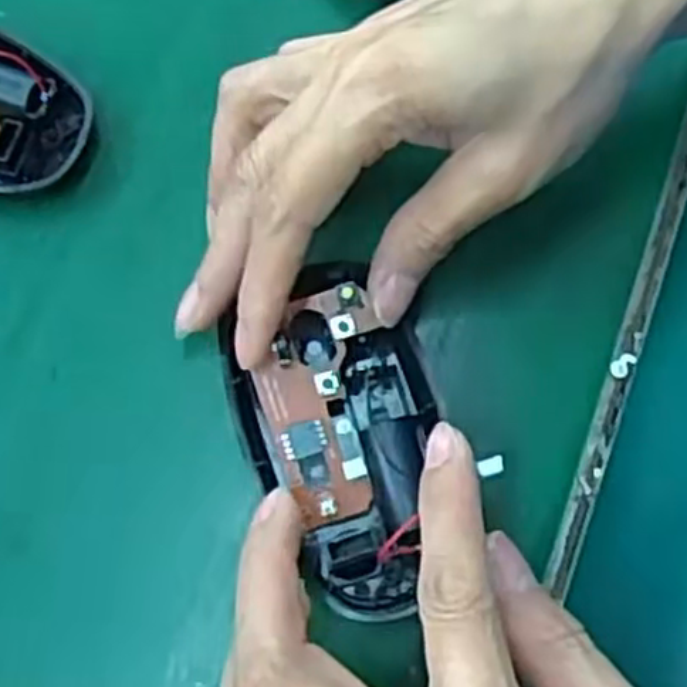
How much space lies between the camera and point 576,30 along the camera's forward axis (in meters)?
0.251

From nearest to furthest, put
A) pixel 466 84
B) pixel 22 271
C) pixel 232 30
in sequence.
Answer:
pixel 466 84 < pixel 22 271 < pixel 232 30

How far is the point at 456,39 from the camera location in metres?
0.254

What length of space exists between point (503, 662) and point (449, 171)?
0.130 metres

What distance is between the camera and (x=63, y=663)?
0.953ft

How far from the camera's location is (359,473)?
0.293 metres

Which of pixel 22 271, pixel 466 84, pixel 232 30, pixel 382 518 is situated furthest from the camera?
pixel 232 30

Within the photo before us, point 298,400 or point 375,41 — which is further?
point 298,400

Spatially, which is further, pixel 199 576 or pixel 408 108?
pixel 199 576

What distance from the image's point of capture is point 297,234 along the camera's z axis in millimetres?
267

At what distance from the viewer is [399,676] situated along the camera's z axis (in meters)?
0.294

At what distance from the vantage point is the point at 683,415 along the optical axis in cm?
30.4

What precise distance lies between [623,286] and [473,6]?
118 millimetres

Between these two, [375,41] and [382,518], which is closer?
[375,41]

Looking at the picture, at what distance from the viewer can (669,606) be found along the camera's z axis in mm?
289

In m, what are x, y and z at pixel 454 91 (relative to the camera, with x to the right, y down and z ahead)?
(0.029, -0.065, 0.256)

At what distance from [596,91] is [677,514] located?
12.7cm

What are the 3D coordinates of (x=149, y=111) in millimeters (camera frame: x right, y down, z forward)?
(-68, -82, 350)

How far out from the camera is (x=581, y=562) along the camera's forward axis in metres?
0.300

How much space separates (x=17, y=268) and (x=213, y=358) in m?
0.072

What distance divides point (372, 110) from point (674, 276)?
12.7 centimetres

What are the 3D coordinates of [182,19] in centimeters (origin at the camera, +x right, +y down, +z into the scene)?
(-5.9, -11.9, 36.5)
